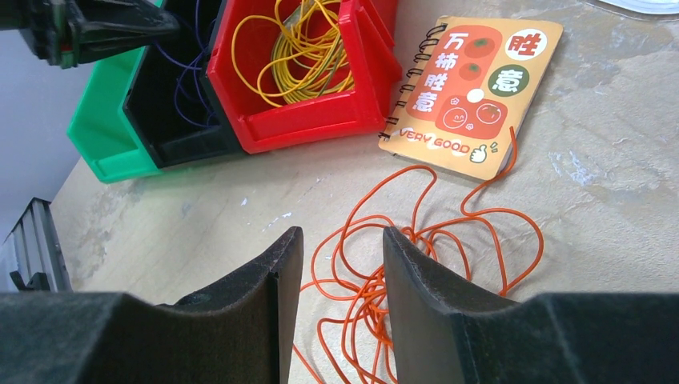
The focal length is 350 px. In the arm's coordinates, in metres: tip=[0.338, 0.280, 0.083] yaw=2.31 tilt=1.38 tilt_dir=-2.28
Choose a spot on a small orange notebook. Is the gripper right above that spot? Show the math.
Small orange notebook: pixel (484, 56)
Going straight down, the gripper lands at: (408, 269)
Error right in the picture ≈ 0.067 m
Error up in the picture ≈ 0.121 m
Picture right, in the arm's axes = (cos(yaw), sin(yaw)) = (cos(2.31), sin(2.31)) = (-0.674, 0.739)
Picture up, in the arm's axes = (-sin(yaw), cos(yaw)) = (-0.739, -0.674)
Move = error right · picture right + error up · picture up = 0.067 · (-0.674, 0.739) + 0.121 · (-0.739, -0.674) = (-0.135, -0.032) m
New position = tip + move = (0.338, 0.280) + (-0.135, -0.032) = (0.203, 0.248) m
Distance to move = √((-0.135)² + (-0.032)²) = 0.139 m
Lined up (within 0.02 m)? 0.139 ≥ 0.02, so no
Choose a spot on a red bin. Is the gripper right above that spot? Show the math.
Red bin: pixel (350, 112)
Going straight down, the gripper lands at: (408, 269)
Error right in the picture ≈ -0.014 m
Error up in the picture ≈ 0.094 m
Picture right, in the arm's axes = (cos(yaw), sin(yaw)) = (cos(2.31), sin(2.31)) = (-0.674, 0.739)
Picture up, in the arm's axes = (-sin(yaw), cos(yaw)) = (-0.739, -0.674)
Move = error right · picture right + error up · picture up = -0.014 · (-0.674, 0.739) + 0.094 · (-0.739, -0.674) = (-0.060, -0.074) m
New position = tip + move = (0.338, 0.280) + (-0.060, -0.074) = (0.278, 0.206) m
Distance to move = √((-0.060)² + (-0.074)²) = 0.095 m
Lined up (within 0.02 m)? 0.095 ≥ 0.02, so no
